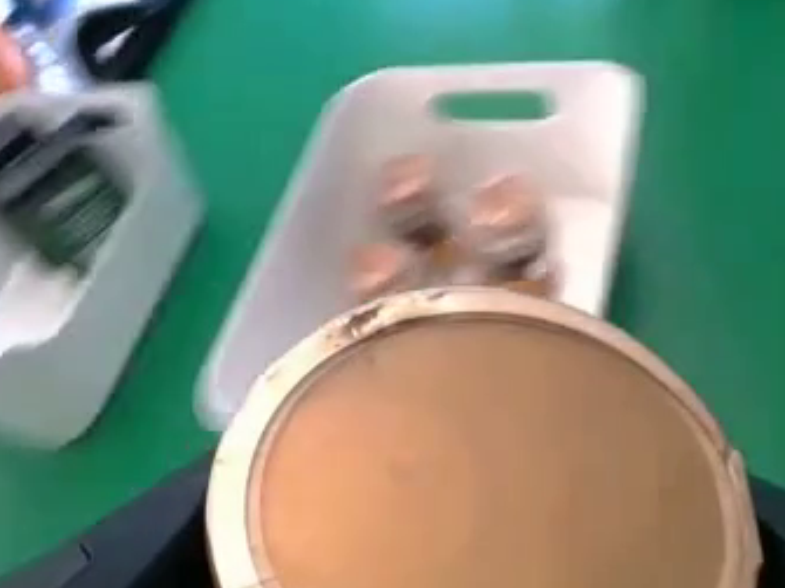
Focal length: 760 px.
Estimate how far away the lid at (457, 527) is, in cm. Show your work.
Real size ≈ 5.6 cm
Edge pixels: (209, 527), (753, 527)
Size in the image = 753 − 209 = 544 px
Depth = focal length × real size / size in the image = 760 × 5.6 / 544 = 7.8 cm
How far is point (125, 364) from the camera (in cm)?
42.5
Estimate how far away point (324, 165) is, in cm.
35.6
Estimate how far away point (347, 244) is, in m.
0.378
